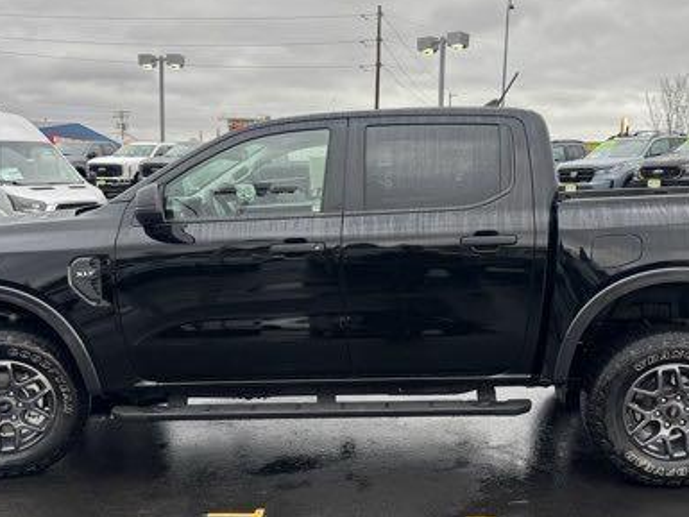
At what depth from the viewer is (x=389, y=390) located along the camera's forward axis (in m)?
4.35

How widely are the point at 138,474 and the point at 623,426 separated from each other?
8.54 ft

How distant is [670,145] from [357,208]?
20.0m

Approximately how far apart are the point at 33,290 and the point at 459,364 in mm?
2224

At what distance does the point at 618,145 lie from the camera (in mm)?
22321

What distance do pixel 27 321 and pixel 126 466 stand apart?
3.18ft

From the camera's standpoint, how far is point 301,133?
4.38m

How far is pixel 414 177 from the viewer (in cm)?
430

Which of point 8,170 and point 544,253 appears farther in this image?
point 8,170

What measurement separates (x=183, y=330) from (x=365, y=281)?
973 millimetres

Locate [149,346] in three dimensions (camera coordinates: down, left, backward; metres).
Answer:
(0.46, 1.01, -4.29)

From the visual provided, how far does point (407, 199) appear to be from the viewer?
4.26 metres

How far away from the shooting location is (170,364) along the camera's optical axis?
4.31 meters

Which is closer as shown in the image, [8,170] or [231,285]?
[231,285]

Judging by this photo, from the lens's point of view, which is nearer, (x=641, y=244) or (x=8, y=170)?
(x=641, y=244)

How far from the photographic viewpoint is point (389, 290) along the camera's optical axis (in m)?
4.17

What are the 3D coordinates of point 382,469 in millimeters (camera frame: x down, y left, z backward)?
(1163, -207, -4475)

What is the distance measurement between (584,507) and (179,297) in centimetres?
228

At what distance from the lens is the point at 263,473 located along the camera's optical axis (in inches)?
176

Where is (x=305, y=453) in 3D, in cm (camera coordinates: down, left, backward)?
(114, 23, -476)

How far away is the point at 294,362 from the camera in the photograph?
4.28 metres
